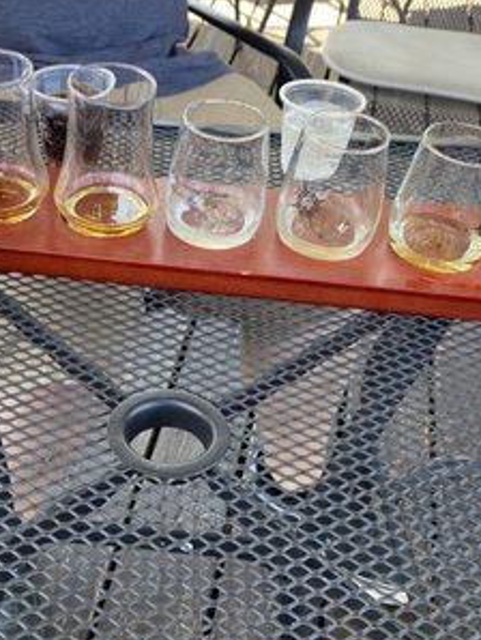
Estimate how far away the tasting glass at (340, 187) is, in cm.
78.2
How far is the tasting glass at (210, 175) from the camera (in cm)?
79.5
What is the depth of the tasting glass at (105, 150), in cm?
79.5
